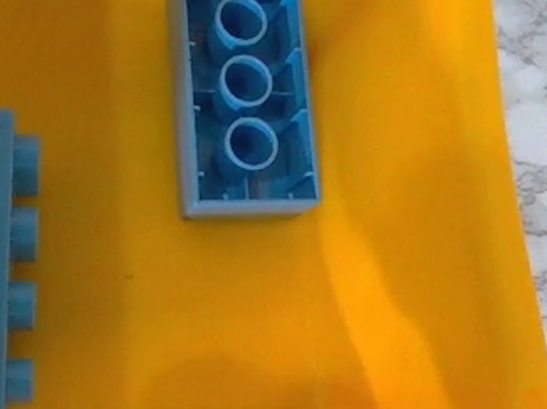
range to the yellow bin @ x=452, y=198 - 118 millimeters
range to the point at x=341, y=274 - 159 millimeters
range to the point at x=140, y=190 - 170 millimeters
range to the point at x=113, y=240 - 165 millimeters
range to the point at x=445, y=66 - 119 millimeters
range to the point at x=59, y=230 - 162 millimeters
